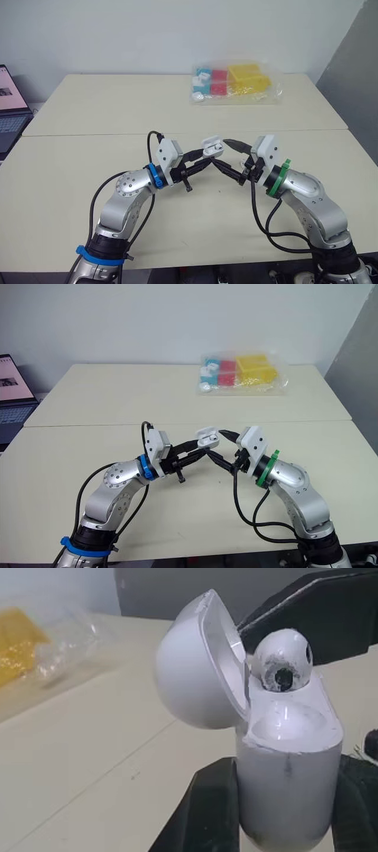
Of the white earbud at pixel x=279, y=661 and point x=81, y=671, the camera is closer to the white earbud at pixel x=279, y=661.
Of point x=213, y=688 and point x=126, y=740, the camera is closer to point x=213, y=688.
Of point x=206, y=829 and point x=355, y=595, the camera is closer to point x=206, y=829.
Of the lid at pixel x=196, y=659 and point x=8, y=703, the camera is closer to the lid at pixel x=196, y=659.
Point x=249, y=806 sits 81 mm from the camera.
